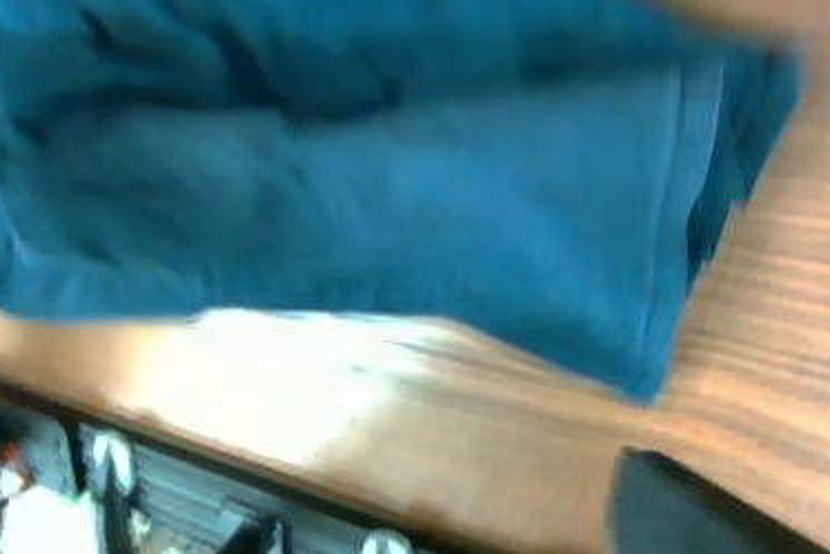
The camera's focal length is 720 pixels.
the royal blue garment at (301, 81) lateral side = left
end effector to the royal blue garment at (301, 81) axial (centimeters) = 26.6
